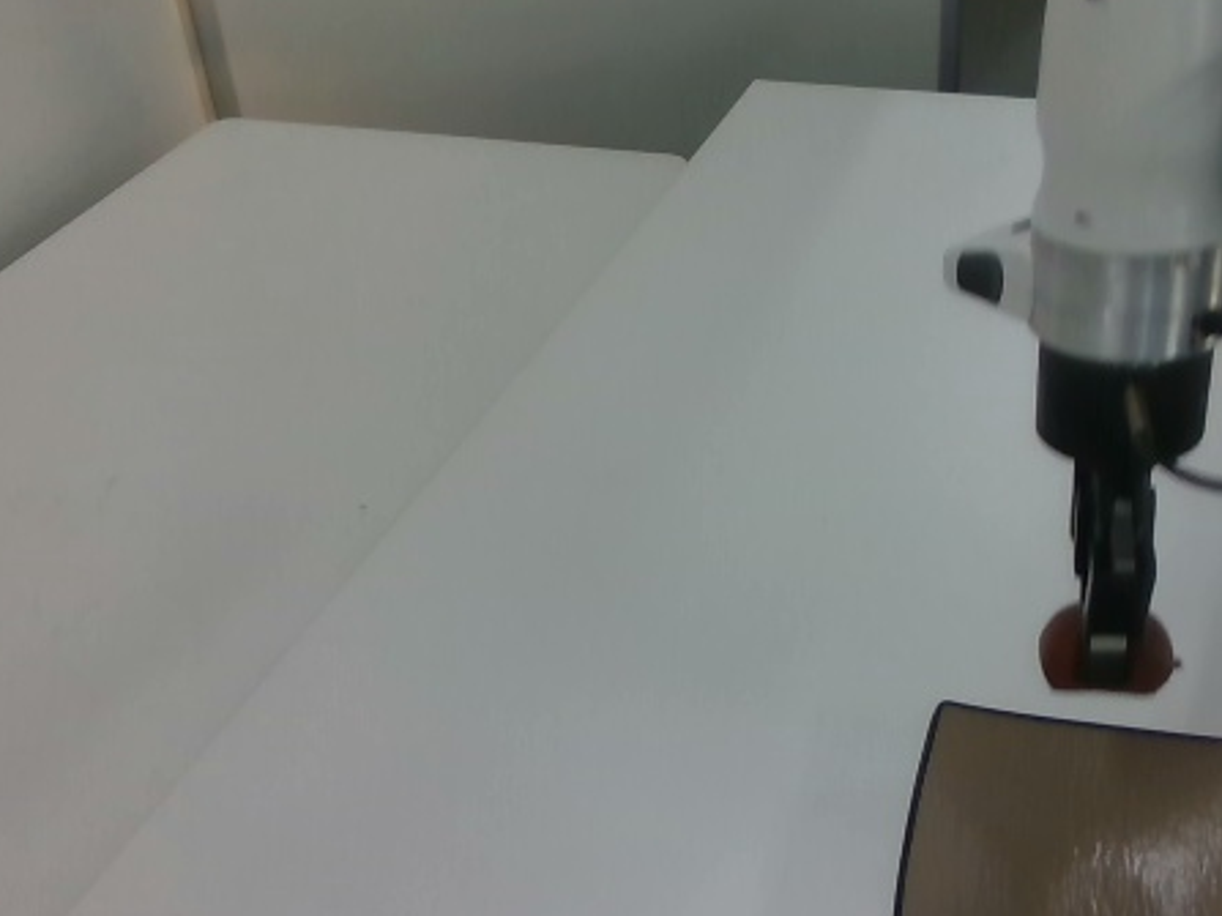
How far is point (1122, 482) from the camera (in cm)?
73.8
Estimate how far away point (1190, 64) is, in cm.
64.0
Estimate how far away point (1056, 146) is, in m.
0.682
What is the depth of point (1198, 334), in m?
0.701
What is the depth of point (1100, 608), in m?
0.752
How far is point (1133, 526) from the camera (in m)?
0.746
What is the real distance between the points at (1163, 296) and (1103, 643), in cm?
18.5
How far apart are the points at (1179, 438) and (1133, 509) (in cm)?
3.7
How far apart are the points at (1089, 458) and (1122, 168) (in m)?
0.134
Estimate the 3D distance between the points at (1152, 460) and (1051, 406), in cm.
5.0
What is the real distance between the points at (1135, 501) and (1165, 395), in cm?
5.1
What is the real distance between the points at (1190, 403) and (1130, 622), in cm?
10.6
